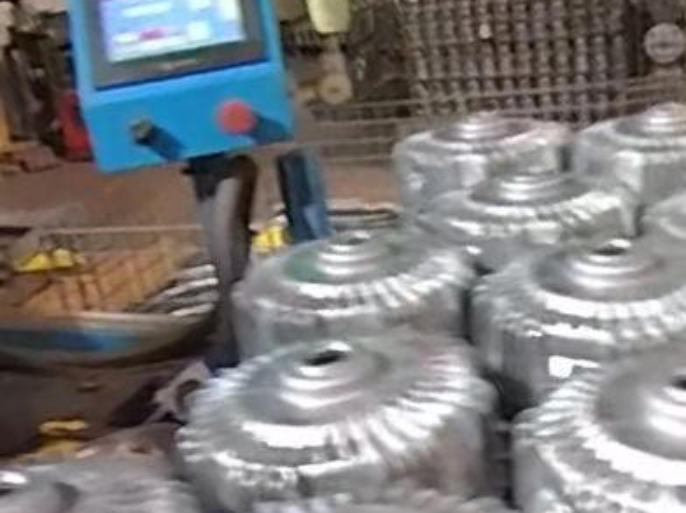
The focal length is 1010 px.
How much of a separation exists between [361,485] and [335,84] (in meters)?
0.735

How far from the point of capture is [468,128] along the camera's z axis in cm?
107.0

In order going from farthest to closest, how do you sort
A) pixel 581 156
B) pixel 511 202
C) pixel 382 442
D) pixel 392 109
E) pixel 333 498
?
pixel 392 109, pixel 581 156, pixel 511 202, pixel 382 442, pixel 333 498

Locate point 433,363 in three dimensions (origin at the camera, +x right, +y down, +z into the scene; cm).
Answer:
(5.6, 6.6, 61.7)

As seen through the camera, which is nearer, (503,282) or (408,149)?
(503,282)

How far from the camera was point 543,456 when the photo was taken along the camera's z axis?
52.9 centimetres

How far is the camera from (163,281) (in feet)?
7.188

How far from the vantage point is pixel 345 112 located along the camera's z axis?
8.451ft

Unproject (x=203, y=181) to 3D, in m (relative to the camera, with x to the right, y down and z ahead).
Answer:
(-0.156, -0.085, 1.152)

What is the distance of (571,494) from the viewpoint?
498 mm

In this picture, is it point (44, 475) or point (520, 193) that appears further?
point (520, 193)

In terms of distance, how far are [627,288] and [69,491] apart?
387mm

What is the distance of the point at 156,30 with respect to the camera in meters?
1.098

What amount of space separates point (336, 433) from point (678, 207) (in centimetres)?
40.5

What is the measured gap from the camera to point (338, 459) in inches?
21.69

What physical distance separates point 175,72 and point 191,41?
0.038 metres

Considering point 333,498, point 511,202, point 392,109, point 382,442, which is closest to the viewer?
point 333,498

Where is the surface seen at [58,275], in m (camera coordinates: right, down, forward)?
(-0.668, 0.047, 2.417)

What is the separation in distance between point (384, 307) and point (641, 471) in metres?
0.283

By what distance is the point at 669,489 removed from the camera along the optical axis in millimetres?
478

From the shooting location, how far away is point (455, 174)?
1.013 metres

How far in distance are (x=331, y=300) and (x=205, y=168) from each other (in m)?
0.477

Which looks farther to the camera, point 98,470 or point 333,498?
point 98,470
